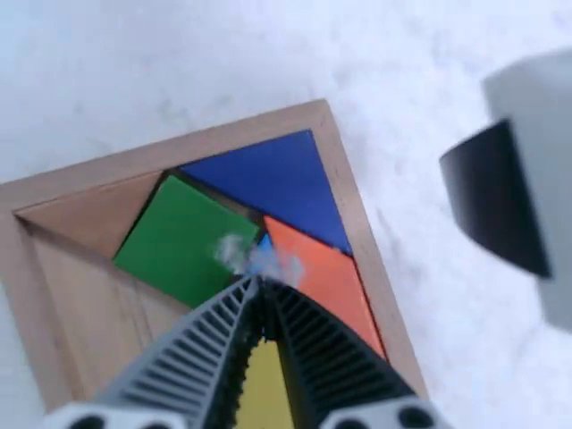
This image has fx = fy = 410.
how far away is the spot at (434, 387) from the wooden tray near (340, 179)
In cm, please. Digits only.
8.0
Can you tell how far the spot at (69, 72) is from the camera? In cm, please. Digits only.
12.9
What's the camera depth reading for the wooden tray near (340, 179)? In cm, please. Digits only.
13.3
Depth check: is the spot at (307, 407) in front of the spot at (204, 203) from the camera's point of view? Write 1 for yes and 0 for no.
1
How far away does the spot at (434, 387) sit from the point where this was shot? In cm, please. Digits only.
14.2
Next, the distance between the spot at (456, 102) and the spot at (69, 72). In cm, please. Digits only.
12.7
